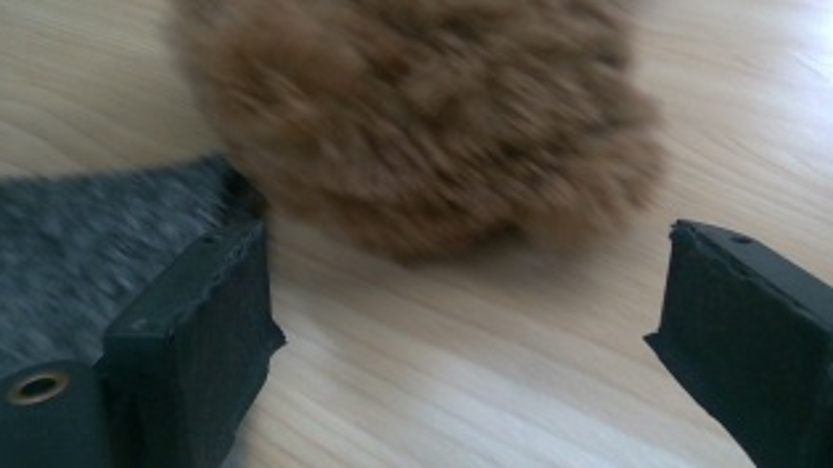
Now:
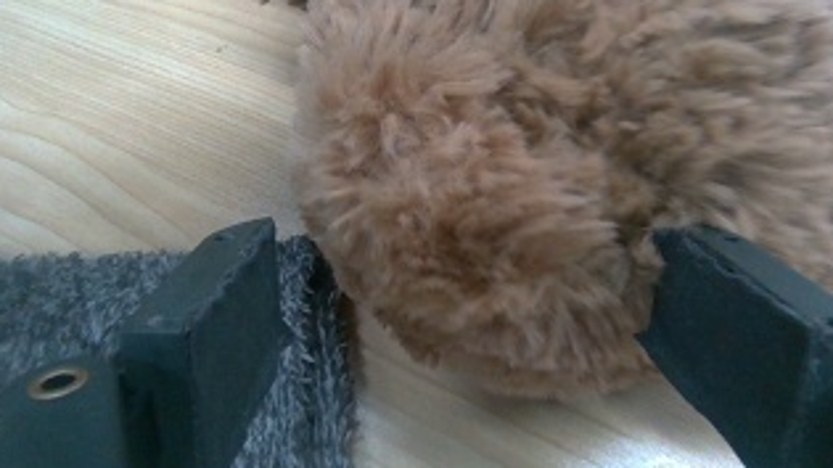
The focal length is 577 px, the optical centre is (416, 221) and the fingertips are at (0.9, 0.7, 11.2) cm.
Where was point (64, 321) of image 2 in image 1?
[28, 221]
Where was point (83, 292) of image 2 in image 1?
[44, 199]
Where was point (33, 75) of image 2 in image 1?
[16, 53]
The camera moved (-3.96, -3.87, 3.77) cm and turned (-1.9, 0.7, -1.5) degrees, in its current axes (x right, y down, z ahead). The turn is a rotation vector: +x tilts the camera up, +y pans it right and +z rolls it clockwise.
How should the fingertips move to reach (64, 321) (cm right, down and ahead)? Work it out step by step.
In image 1: (28, 221)
Lens distortion: small
Without the rotation = (28, 221) rotated by (1.9, -0.7, 1.5) degrees = (18, 191)
Parallax in y = 191 - 321 = -130 px
Pixels from centre = 191 - 221 = -30 px
Depth = (focal length × move down - pixels from centre × move ahead) / parallax = (577 × (-3.87) - (-30) × 3.77) / (-130) = (-2232.99 - (-113.1)) / (-130) = -2119.89 / (-130) = 16.3 cm
Right of the camera = (x - centre x) × depth / focal length = (64 - 416) × 16.3 / 577 = -9.9 cm
Down from the camera = (y - centre y) × depth / focal length = (321 - 221) × 16.3 / 577 = 2.8 cm
From the fingertips = (right, down, depth) - fingertips = (-9.9, 2.8, 16.3) - (0.9, 0.7, 11.2) = (-10.8, 2.1, 5.1) cm
If I closed now, would that point be between the fingertips? no
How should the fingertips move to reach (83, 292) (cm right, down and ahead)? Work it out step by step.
In image 1: (44, 199)
Lens distortion: small
Without the rotation = (44, 199) rotated by (1.9, -0.7, 1.5) degrees = (34, 170)
Parallax in y = 170 - 292 = -122 px
Pixels from centre = 170 - 221 = -51 px
Depth = (focal length × move down - pixels from centre × move ahead) / parallax = (577 × (-3.87) - (-51) × 3.77) / (-122) = (-2232.99 - (-192.27)) / (-122) = -2040.72 / (-122) = 16.7 cm
Right of the camera = (x - centre x) × depth / focal length = (83 - 416) × 16.7 / 577 = -9.6 cm
Down from the camera = (y - centre y) × depth / focal length = (292 - 221) × 16.7 / 577 = 2.1 cm
From the fingertips = (right, down, depth) - fingertips = (-9.6, 2.1, 16.7) - (0.9, 0.7, 11.2) = (-10.5, 1.4, 5.5) cm
If I closed now, would that point be between the fingertips? no
